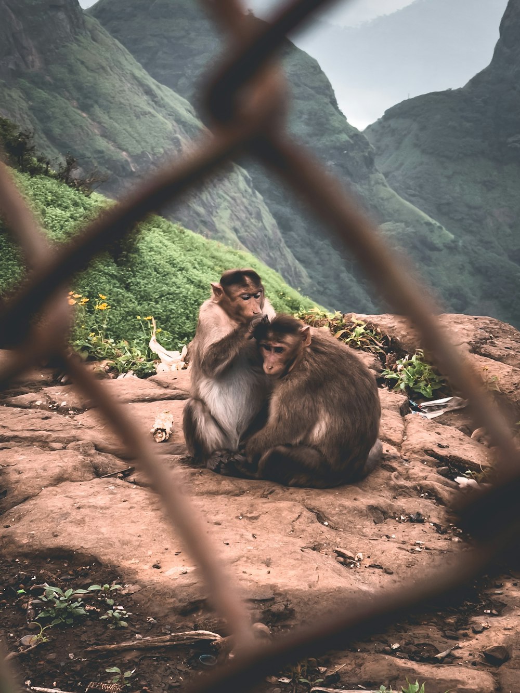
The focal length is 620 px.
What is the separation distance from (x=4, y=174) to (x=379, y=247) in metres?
0.52

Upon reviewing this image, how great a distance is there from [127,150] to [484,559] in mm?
24325

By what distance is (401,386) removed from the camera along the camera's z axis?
646cm

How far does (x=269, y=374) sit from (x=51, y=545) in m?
1.65

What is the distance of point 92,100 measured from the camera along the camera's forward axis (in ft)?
76.2

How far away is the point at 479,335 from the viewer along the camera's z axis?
274 inches

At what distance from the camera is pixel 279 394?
13.2ft

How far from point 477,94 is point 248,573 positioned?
58.6 meters

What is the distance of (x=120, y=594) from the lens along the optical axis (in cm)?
277

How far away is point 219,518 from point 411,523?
1.18 meters

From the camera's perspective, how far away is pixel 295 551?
124 inches

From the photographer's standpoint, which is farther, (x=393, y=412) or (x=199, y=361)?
(x=393, y=412)

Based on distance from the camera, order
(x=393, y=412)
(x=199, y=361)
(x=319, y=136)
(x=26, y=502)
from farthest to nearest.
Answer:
(x=319, y=136)
(x=393, y=412)
(x=199, y=361)
(x=26, y=502)

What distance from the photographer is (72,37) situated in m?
25.3

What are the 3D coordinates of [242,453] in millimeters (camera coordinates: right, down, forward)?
(-128, 764, 4426)

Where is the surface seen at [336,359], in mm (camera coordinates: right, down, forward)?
(493, 86, 4027)

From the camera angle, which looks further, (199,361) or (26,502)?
(199,361)

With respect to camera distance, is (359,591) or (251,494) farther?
(251,494)

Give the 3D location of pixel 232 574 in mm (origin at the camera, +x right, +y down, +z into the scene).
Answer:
(-127, 1039, 2834)

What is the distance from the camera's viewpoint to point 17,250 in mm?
926

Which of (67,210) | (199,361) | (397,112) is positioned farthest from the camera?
(397,112)

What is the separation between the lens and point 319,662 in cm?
241

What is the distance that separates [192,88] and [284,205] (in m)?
0.26
